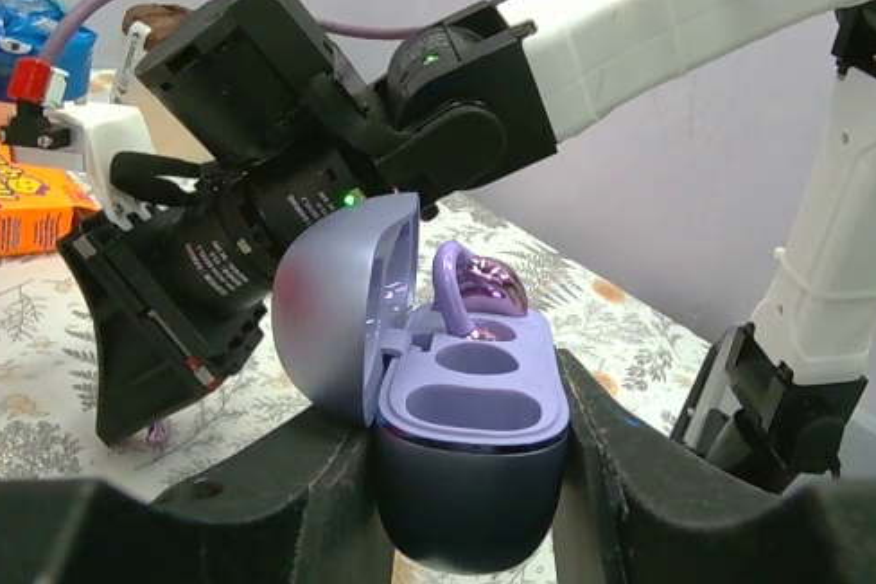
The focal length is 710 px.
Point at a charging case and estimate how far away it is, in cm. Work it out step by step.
Pixel: (465, 414)
Opposite edges: (334, 213), (539, 545)
Apparent span = √((539 − 334)² + (545 − 213)²) = 390 px
Actual span ≈ 5.4 cm
Distance from the camera = focal length × actual span / apparent span = 710 × 5.4 / 390 = 9.8 cm
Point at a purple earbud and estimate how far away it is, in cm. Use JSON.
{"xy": [469, 283], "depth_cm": 13.2}
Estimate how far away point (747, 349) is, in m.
0.50
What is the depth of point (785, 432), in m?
0.47
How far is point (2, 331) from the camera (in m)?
0.42
